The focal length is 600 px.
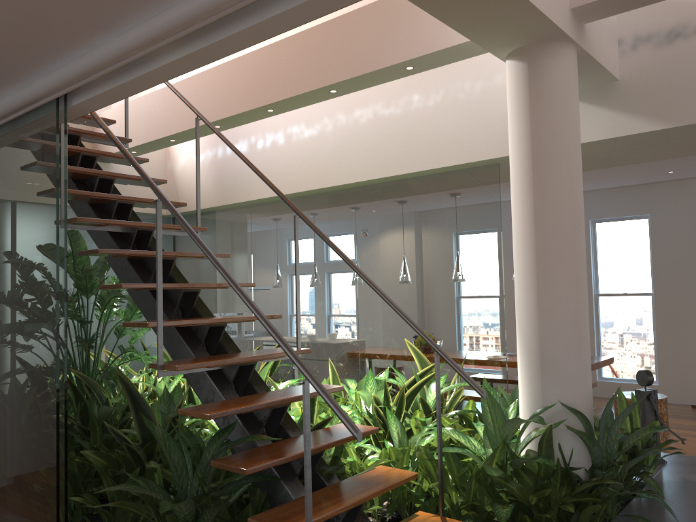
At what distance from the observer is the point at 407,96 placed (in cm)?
419

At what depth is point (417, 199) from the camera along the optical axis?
4.30m

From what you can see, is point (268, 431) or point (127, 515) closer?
point (127, 515)

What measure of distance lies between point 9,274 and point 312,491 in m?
1.69

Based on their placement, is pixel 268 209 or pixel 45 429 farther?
pixel 268 209

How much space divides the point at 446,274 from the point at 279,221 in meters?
1.70

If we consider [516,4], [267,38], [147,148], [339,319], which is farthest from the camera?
[147,148]

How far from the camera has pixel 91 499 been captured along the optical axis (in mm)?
2765

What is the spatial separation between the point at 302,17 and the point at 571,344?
181 centimetres

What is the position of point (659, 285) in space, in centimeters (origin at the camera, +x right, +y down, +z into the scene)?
(386, 30, 746)

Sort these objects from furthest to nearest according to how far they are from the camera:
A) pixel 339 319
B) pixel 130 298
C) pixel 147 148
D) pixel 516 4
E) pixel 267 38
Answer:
pixel 147 148, pixel 339 319, pixel 130 298, pixel 516 4, pixel 267 38

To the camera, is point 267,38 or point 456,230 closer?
point 267,38

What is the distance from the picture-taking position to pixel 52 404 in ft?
8.08

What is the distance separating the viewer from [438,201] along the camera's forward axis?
4187mm

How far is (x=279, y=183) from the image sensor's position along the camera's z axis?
4.99m

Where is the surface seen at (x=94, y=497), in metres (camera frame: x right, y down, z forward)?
(-1.17, 1.09, 2.78)

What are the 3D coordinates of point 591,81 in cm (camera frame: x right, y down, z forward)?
(134, -99, 332)

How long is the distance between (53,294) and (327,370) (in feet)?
8.69

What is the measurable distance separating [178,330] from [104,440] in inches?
40.6

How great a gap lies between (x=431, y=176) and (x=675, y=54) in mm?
1640

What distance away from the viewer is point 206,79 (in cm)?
441

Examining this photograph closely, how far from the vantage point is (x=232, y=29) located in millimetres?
1887

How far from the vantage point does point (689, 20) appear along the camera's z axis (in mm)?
3094
